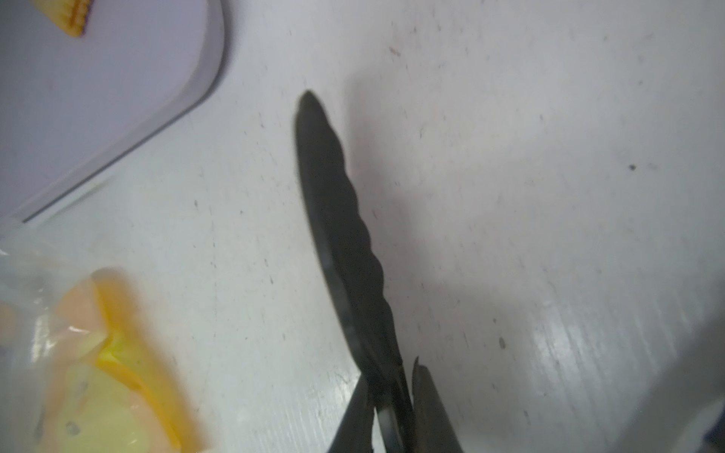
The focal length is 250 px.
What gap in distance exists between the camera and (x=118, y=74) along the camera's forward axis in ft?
0.443

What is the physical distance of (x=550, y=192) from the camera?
0.084m

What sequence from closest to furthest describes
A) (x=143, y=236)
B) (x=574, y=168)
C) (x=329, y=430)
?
(x=574, y=168) < (x=329, y=430) < (x=143, y=236)

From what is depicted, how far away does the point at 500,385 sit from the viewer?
90mm

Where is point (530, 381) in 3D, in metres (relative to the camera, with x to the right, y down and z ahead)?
(0.054, 0.048, 0.087)

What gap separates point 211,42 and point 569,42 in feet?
0.468

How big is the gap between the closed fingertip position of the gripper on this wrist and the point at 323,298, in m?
0.035

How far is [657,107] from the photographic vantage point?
0.249ft

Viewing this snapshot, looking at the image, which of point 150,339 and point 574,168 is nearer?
point 574,168

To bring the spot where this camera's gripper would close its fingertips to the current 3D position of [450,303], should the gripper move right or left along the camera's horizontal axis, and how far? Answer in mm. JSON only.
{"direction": "right", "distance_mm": 28}

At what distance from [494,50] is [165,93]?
0.151m

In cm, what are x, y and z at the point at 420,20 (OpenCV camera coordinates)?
(1.7, -7.3, 9.4)

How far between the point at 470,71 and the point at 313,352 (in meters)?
0.119

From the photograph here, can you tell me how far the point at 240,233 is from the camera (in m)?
0.118

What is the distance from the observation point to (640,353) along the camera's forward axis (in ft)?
0.258

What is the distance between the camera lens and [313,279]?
0.355 ft

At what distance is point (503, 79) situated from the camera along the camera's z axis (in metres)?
0.087

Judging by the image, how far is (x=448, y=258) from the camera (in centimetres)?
9.2

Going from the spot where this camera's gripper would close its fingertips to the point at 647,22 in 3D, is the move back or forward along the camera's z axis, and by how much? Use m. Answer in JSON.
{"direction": "back", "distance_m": 0.019}

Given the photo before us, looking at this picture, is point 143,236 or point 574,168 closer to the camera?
point 574,168

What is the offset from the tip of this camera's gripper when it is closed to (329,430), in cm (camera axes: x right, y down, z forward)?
(-2.0, 2.8, 1.3)

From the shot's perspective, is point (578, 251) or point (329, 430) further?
point (329, 430)

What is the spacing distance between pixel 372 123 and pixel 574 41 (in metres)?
0.069

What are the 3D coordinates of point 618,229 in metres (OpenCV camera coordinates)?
(0.077, -0.001, 0.079)

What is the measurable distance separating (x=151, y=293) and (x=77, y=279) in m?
0.061

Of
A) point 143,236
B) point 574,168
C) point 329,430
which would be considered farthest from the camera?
point 143,236

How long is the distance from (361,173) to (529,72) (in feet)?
0.214
